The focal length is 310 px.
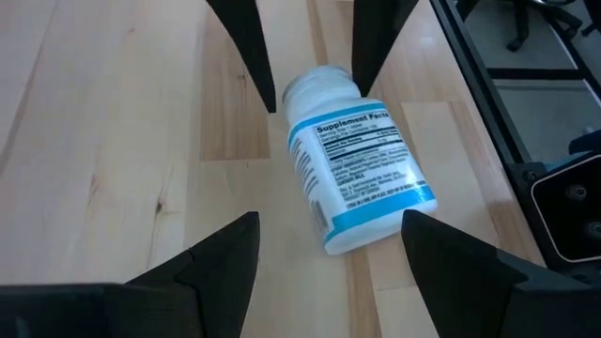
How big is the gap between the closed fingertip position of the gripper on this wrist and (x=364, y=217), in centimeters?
1.7

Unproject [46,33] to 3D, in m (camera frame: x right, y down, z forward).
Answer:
(-0.161, -0.087, 0.188)

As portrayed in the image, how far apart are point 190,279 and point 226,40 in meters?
0.182

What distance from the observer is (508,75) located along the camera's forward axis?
1.328 m

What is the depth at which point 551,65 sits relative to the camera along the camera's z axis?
1394 mm

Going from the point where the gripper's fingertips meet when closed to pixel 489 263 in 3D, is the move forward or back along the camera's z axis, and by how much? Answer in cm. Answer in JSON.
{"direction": "back", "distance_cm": 4.4}

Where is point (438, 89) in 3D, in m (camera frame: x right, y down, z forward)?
(0.091, -0.056, 0.206)

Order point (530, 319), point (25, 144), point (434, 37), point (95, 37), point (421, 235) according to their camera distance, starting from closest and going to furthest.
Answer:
point (530, 319), point (421, 235), point (25, 144), point (95, 37), point (434, 37)

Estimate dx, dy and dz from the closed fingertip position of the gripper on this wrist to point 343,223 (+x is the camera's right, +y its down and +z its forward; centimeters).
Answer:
(0.6, 0.1, 1.0)

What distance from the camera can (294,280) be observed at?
0.140m

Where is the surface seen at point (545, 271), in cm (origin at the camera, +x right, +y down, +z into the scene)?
(5.0, 2.1, 6.2)

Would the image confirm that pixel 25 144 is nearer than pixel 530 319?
No

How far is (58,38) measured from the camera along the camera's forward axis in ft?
0.616

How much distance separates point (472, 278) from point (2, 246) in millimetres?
182

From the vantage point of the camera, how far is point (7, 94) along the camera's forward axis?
0.166 meters

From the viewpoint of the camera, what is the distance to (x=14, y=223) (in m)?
0.137

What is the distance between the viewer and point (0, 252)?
0.431 ft

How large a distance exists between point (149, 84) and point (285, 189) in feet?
0.341

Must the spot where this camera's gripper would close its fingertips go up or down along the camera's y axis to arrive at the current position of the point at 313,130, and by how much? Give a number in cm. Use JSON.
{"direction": "up", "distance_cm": 3.8}

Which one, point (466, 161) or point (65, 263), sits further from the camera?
point (466, 161)

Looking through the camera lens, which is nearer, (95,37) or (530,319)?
(530,319)

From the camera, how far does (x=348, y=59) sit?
0.684ft

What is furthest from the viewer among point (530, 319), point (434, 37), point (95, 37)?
point (434, 37)

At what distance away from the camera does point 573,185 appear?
144 millimetres

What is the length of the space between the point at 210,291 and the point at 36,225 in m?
0.126

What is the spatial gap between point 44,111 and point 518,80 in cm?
163.5

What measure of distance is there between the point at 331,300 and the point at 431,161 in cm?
9.9
